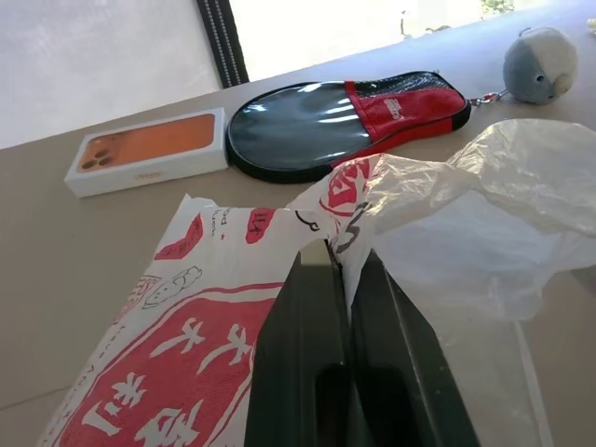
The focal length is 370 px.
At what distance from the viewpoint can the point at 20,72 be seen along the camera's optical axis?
0.639 m

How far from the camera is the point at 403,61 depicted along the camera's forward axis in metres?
0.503

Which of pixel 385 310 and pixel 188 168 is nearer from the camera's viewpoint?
pixel 385 310

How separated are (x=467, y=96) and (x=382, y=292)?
0.434m

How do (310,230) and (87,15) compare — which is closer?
(310,230)

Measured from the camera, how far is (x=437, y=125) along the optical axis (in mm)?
384

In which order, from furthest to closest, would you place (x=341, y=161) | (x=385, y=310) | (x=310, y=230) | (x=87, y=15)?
(x=87, y=15), (x=341, y=161), (x=310, y=230), (x=385, y=310)

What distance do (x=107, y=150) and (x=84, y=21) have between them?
1.184 ft

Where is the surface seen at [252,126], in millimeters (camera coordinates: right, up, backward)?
(-51, 118, -434)

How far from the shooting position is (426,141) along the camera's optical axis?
15.34 inches

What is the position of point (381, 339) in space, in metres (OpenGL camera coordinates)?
(0.015, -0.020, -0.062)

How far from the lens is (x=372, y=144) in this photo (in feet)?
1.242

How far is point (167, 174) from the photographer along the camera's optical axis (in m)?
0.410

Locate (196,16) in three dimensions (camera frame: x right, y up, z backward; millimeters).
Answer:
(-203, 427, -738)

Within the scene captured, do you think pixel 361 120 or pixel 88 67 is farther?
pixel 88 67

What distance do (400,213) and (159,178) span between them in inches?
14.68

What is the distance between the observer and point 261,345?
0.065 meters

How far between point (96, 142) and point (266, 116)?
0.710ft

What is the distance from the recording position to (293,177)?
1.229ft

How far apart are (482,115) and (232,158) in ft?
0.926

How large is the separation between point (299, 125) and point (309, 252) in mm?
365

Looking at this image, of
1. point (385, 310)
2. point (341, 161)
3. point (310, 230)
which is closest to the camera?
point (385, 310)

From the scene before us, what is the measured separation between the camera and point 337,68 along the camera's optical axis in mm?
522
